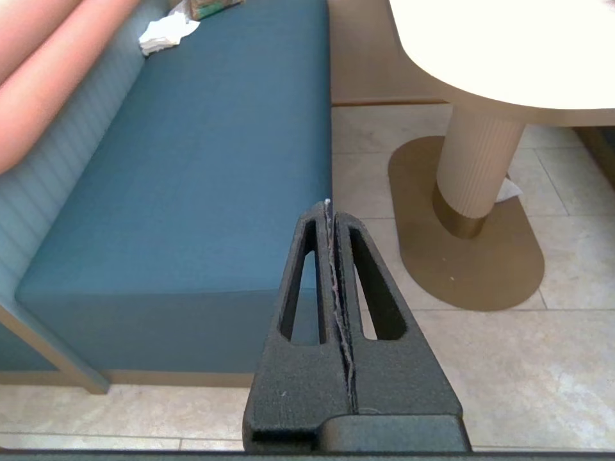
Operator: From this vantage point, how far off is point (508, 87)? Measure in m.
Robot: Roughly 0.441 meters.
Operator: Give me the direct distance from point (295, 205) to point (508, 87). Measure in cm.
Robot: Straight line: 39.9 centimeters.
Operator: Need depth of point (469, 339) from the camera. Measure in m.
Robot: The depth is 1.038 meters.
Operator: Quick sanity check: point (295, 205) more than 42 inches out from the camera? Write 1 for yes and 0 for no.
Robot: 0
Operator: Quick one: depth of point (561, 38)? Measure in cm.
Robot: Depth: 50.4 centimeters.
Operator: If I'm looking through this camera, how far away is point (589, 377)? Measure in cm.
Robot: Maybe 96.7 centimeters.
